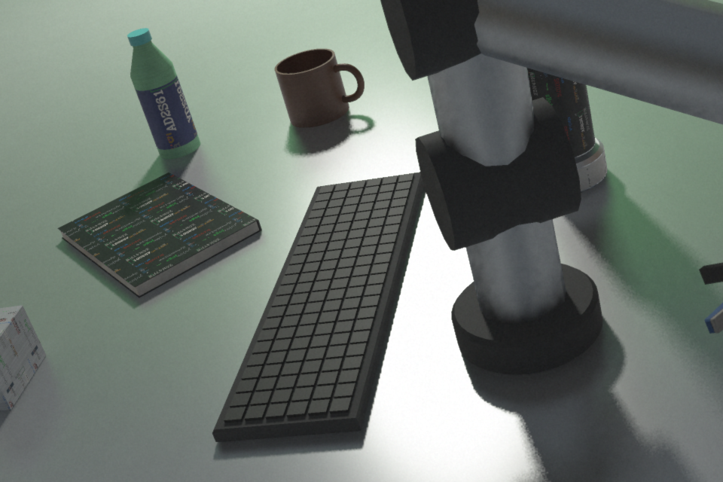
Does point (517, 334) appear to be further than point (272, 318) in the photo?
No

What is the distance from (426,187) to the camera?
92.9 centimetres

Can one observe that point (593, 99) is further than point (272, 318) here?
Yes

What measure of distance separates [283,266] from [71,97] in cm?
86.5

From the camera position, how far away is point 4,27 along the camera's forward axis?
2411mm

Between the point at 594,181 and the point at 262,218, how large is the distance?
1.268ft

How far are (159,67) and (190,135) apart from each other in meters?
0.105

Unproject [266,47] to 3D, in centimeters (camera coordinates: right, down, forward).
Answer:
(-15.7, -32.1, 183.8)

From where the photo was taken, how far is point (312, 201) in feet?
4.164

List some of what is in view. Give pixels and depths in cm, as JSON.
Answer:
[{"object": "mug", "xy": [315, 87], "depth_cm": 146.8}, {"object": "bottle", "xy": [161, 98], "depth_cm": 147.8}]

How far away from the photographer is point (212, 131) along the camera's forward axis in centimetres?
157.4

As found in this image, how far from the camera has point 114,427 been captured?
1.004m

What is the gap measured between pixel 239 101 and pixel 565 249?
0.726 meters

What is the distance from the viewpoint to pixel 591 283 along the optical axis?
3.118ft

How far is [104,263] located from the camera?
1262mm

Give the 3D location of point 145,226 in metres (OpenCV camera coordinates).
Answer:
(-0.257, -0.018, 1.321)

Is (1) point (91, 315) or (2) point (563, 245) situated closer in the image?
(2) point (563, 245)

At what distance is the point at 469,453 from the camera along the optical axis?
856mm
